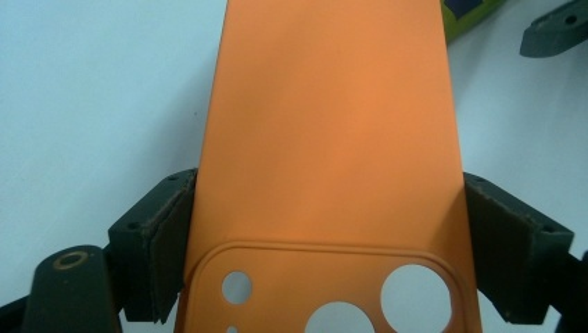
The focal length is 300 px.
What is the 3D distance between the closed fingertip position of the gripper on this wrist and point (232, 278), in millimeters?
76

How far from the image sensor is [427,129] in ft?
0.261

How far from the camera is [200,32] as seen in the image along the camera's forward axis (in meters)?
0.200

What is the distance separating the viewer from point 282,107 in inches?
3.24

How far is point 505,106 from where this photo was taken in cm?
20.0

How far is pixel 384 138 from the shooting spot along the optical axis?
0.079 metres

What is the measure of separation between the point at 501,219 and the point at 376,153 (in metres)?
0.031

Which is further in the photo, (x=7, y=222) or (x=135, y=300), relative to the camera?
(x=7, y=222)

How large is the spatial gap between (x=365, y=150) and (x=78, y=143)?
169mm

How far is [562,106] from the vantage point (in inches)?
8.00

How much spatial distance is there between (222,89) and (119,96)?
5.17 inches

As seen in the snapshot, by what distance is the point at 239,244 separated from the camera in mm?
71

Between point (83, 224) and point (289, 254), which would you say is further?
point (83, 224)

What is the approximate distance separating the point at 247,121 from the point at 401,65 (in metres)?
0.046

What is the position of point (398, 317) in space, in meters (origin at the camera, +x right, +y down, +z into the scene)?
(0.054, 0.078, 0.155)

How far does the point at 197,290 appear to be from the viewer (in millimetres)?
70

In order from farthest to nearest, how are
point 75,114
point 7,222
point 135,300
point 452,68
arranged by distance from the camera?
point 452,68, point 75,114, point 7,222, point 135,300

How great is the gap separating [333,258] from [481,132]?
17.0cm

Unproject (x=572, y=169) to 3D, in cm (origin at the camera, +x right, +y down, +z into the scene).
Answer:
(17.6, 0.2, 18.9)

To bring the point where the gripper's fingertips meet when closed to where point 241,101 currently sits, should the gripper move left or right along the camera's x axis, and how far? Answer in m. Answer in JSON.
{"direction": "left", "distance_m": 0.024}

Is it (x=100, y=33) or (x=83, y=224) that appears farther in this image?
(x=100, y=33)

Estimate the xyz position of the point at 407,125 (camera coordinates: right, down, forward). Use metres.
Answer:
(0.030, -0.011, 0.080)

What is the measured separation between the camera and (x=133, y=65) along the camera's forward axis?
189mm

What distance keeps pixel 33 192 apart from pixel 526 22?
0.342 meters

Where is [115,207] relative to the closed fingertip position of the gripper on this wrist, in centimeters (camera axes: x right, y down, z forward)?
(-10.5, 1.4, 4.7)

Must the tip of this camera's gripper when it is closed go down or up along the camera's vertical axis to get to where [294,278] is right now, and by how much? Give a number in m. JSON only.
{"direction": "down", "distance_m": 0.019}

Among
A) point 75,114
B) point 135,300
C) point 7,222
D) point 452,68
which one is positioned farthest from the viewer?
point 452,68
